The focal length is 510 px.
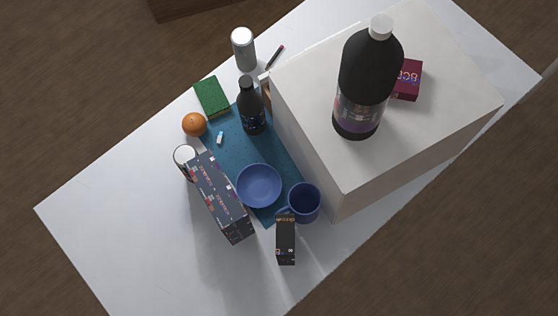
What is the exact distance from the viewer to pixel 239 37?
1180mm

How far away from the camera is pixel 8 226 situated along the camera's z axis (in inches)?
81.95

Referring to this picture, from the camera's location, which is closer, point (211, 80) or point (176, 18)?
point (211, 80)

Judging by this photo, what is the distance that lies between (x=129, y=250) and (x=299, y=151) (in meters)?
0.46

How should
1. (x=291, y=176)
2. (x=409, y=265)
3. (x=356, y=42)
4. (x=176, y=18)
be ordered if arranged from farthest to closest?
(x=176, y=18)
(x=409, y=265)
(x=291, y=176)
(x=356, y=42)

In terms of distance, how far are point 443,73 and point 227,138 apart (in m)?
0.53

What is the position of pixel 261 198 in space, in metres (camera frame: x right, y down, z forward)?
(-0.042, 0.094, 1.188)

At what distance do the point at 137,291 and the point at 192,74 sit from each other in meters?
1.33

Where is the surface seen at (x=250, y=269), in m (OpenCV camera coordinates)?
(-0.063, 0.250, 1.142)

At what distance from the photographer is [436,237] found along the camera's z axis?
6.591 feet

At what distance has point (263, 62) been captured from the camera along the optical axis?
130.8 centimetres

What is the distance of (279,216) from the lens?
1005 mm

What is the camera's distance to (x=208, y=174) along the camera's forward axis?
1.01 meters

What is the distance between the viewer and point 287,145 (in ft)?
3.87

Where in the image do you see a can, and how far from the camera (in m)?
(244, 49), 1.189 m

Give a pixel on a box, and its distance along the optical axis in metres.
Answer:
(219, 197), 0.998 metres

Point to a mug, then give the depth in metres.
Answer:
[303, 203], 1.181 metres

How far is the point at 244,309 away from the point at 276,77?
512 mm

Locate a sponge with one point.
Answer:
(212,97)

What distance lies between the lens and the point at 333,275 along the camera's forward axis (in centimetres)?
197.5

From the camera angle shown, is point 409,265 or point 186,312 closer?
point 186,312
